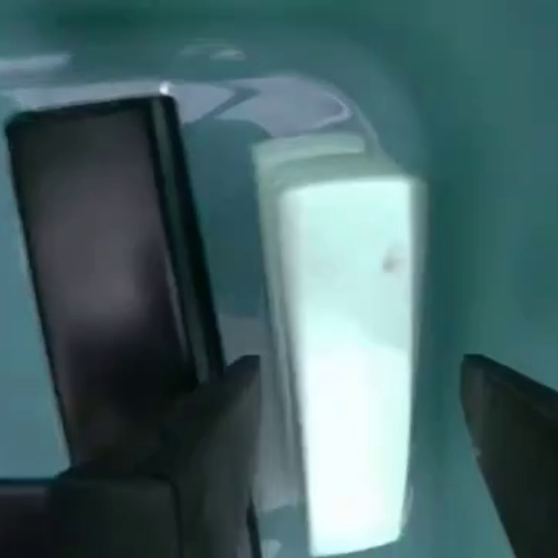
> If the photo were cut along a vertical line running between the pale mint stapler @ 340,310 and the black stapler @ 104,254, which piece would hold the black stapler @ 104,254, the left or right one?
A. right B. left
B
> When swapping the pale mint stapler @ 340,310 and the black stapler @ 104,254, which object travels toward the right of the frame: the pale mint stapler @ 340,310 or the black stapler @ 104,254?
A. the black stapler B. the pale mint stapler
A
